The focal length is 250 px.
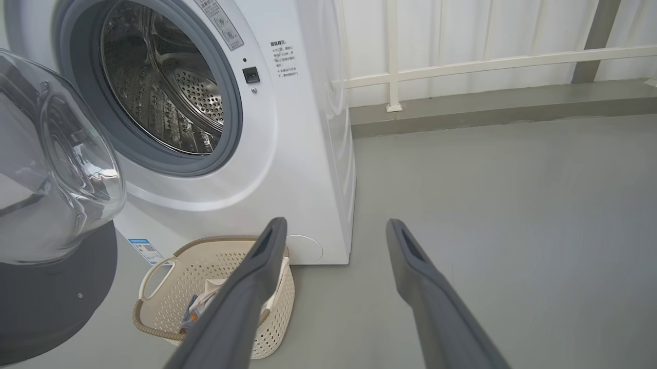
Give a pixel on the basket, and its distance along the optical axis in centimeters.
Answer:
(170,287), 52.2 centimeters

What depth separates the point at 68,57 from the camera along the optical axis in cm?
37.6

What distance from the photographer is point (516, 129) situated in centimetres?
98.4

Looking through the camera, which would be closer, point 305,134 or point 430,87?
point 305,134

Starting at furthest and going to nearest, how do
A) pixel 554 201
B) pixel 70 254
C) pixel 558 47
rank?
pixel 558 47 → pixel 554 201 → pixel 70 254

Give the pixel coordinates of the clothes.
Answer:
(197, 308)

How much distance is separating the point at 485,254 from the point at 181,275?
0.673 meters

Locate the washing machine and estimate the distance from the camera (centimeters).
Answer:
(302, 154), 41.5 centimeters

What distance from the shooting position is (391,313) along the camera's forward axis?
49.0cm

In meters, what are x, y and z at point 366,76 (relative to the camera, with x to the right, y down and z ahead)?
(0.172, -0.482, 1.107)

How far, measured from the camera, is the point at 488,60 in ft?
3.345

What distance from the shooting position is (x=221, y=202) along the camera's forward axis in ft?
1.712

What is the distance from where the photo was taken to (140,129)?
0.510 metres

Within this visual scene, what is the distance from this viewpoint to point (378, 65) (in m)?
1.096

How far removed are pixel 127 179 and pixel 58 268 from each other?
0.265 meters

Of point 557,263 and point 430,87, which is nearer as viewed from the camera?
point 557,263

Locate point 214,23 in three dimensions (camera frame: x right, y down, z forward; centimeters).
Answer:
(-15.3, -21.9, 33.2)

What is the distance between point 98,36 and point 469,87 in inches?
52.18

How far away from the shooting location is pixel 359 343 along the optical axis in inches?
17.92

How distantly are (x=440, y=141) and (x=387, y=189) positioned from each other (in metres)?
0.381
